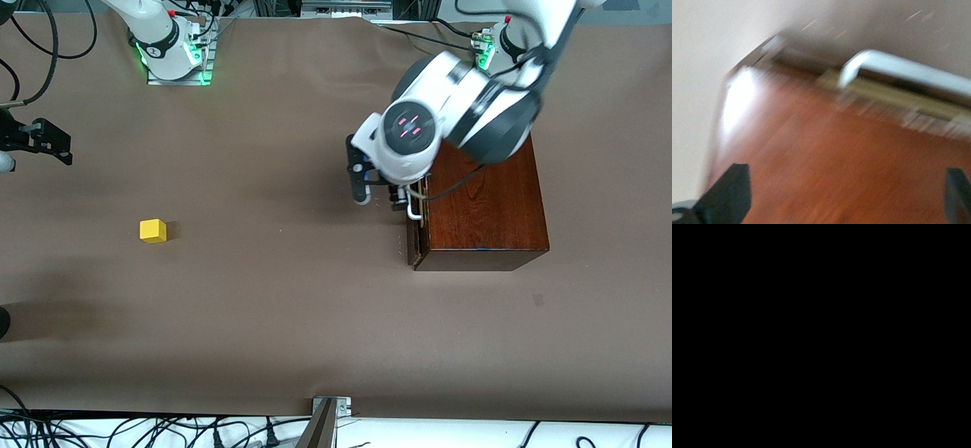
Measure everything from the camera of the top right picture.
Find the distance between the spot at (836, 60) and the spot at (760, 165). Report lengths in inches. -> about 8.9 inches
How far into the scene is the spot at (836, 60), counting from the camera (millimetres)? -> about 456 millimetres
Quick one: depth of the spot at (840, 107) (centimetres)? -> about 26.2 centimetres
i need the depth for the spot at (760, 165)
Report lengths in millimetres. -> about 273 millimetres
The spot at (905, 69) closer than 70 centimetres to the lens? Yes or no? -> yes
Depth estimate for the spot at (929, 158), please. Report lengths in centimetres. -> about 27.8 centimetres
